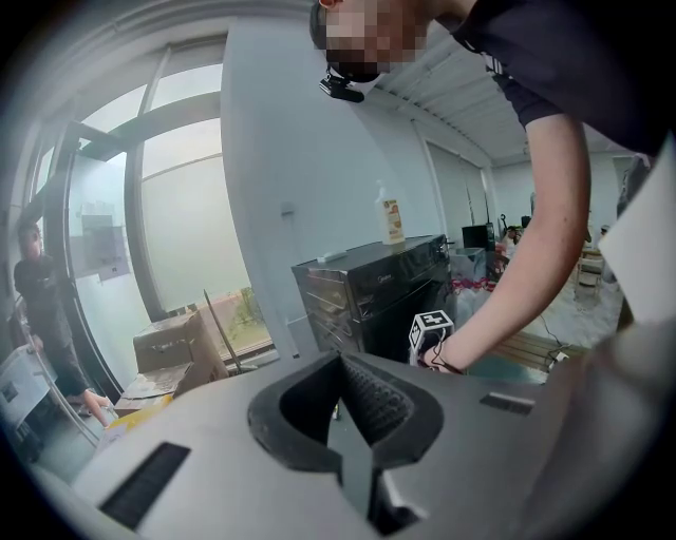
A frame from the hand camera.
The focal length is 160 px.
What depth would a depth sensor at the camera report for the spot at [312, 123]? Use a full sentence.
Measured from the camera, the spot at [312, 123] is 1.096 m away.
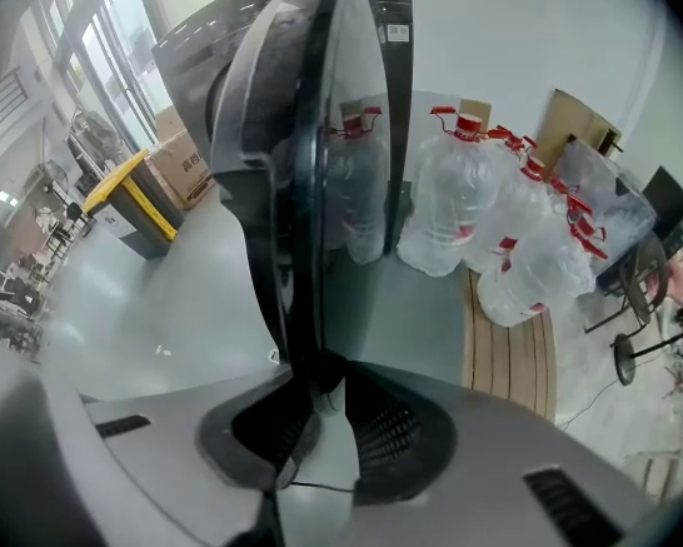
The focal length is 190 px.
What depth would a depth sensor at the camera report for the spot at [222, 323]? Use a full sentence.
Measured from the camera, the spot at [222, 323] is 0.684 m away.
